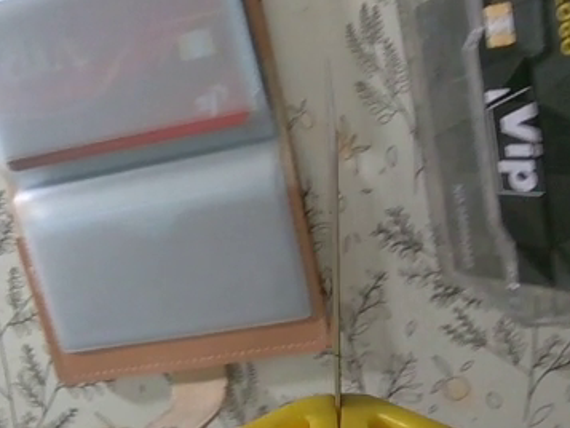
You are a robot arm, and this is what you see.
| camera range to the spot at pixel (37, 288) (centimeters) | 23.1 |
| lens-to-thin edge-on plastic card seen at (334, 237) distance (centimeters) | 21.4 |
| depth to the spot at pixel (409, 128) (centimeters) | 20.1 |
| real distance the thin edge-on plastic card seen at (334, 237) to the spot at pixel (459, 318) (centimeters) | 5.2 |
